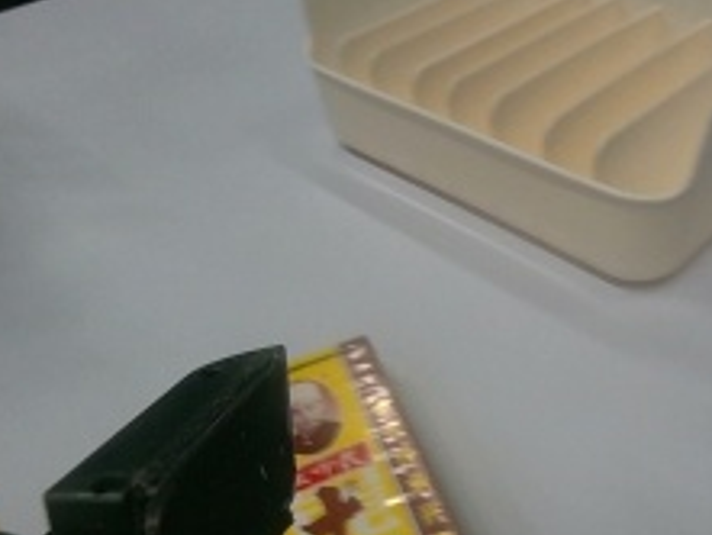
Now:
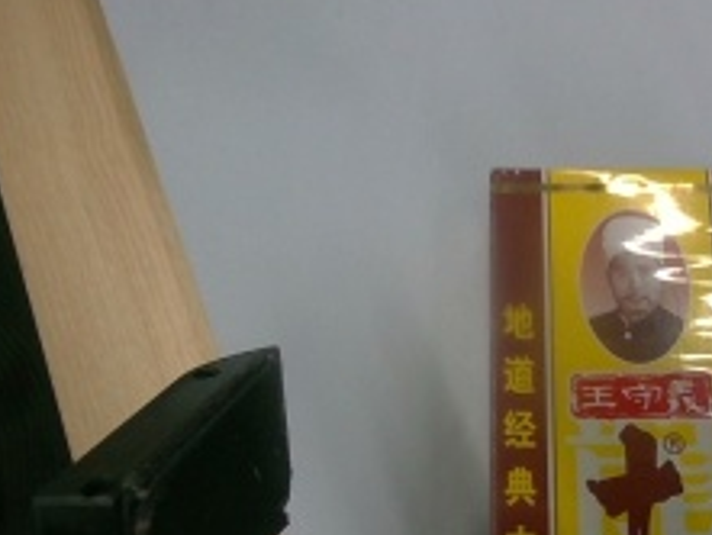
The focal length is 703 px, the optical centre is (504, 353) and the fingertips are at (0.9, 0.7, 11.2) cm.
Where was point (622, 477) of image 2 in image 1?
[324, 516]
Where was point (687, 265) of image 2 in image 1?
[336, 394]
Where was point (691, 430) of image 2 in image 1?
[359, 474]
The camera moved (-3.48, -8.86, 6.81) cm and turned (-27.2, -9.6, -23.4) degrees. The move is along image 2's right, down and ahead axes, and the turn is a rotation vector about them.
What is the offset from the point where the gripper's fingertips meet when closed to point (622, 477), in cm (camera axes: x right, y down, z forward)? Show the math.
Same point in image 1: (324, 516)
Lens distortion: small
Corrected for the turn = (324, 516) rotated by (27.2, 9.6, 23.4) degrees = (461, 123)
Disparity in y = 123 - 477 = -354 px
Pixels from centre = 123 - 353 = -230 px
Depth = (focal length * move down - pixels from centre * move ahead) / disparity = (703 * (-8.86) - (-230) * 6.81) / (-354) = (-6228.58 - (-1566.3)) / (-354) = -4662.28 / (-354) = 13.2 cm
Right of the camera = (x - centre x) * depth / focal length = (622 - 504) * 13.2 / 703 = 2.2 cm
Down from the camera = (y - centre y) * depth / focal length = (477 - 353) * 13.2 / 703 = 2.3 cm
Offset = (right, down, depth) - fingertips = (2.2, 2.3, 13.2) - (0.9, 0.7, 11.2) = (1.3, 1.6, 2.0) cm
Would the fingertips close on that exact spot? no
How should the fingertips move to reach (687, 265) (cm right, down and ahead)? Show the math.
Same point in image 1: (336, 394)
Lens distortion: small
Corrected for the turn = (336, 394) rotated by (27.2, 9.6, 23.4) degrees = (514, 0)
Disparity in y = 0 - 265 = -265 px
Pixels from centre = 0 - 353 = -353 px
Depth = (focal length * move down - pixels from centre * move ahead) / disparity = (703 * (-8.86) - (-353) * 6.81) / (-265) = (-6228.58 - (-2403.93)) / (-265) = -3824.65 / (-265) = 14.4 cm
Right of the camera = (x - centre x) * depth / focal length = (687 - 504) * 14.4 / 703 = 3.7 cm
Down from the camera = (y - centre y) * depth / focal length = (265 - 353) * 14.4 / 703 = -1.8 cm
Offset = (right, down, depth) - fingertips = (3.7, -1.8, 14.4) - (0.9, 0.7, 11.2) = (2.8, -2.5, 3.2) cm
Would the fingertips close on that exact spot? no
